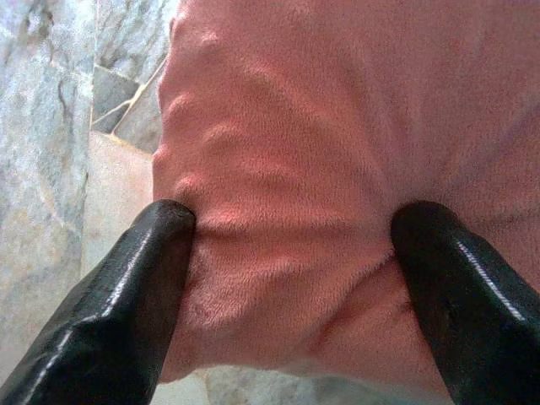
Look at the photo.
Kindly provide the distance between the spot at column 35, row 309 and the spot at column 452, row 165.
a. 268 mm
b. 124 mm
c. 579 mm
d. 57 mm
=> c. 579 mm
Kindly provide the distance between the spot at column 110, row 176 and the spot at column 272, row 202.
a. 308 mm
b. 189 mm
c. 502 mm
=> c. 502 mm
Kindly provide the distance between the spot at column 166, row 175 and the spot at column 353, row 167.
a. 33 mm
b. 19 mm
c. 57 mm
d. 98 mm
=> c. 57 mm
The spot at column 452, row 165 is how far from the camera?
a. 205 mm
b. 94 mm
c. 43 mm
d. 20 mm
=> b. 94 mm
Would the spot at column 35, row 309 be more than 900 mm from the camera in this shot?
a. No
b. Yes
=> a. No
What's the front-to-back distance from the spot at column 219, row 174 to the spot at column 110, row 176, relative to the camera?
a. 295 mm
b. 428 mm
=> b. 428 mm
